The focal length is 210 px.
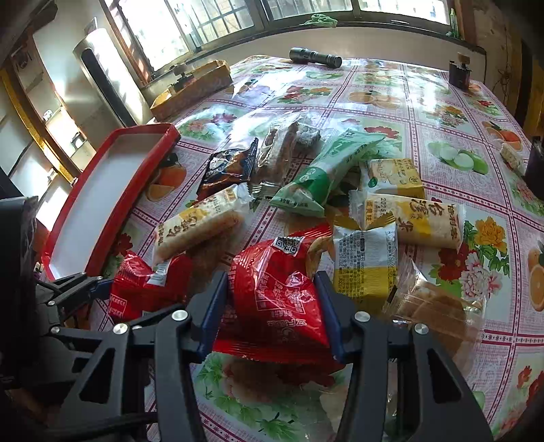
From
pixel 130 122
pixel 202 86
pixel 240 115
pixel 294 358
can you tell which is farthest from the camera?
pixel 130 122

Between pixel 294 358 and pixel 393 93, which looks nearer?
pixel 294 358

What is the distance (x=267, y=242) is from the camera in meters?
0.119

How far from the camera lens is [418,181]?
137 mm

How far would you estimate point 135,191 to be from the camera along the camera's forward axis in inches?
8.38

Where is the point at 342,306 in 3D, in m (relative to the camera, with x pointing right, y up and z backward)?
(0.032, -0.036, -0.083)

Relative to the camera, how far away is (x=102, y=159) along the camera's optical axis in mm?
297

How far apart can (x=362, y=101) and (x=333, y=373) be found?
1.094 feet

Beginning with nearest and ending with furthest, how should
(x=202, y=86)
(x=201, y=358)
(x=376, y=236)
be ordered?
1. (x=201, y=358)
2. (x=376, y=236)
3. (x=202, y=86)

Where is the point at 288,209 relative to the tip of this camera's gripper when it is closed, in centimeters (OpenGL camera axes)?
(1.4, 4.9, -3.8)

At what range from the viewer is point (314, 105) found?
0.899ft

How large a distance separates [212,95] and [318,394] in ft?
1.519

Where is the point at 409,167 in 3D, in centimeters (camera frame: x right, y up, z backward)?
(12.1, 4.9, -14.8)

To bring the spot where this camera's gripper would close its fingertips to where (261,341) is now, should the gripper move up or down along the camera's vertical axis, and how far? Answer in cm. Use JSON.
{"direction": "down", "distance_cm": 2.3}

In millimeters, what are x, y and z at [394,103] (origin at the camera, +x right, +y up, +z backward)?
(187, 182, -236)

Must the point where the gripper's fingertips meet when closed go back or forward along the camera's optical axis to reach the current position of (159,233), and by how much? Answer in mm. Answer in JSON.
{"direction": "forward", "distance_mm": 28}

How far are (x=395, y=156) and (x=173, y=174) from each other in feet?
0.876

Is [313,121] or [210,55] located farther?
[210,55]

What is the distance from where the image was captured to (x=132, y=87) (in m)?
1.271

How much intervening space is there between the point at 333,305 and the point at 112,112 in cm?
213.5

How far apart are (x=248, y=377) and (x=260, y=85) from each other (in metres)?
0.445

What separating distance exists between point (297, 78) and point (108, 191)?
0.420m

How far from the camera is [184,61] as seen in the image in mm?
1247

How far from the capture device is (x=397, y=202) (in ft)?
0.428

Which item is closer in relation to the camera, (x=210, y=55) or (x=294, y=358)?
(x=294, y=358)

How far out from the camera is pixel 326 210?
16.1cm

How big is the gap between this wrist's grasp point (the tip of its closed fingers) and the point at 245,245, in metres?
0.050
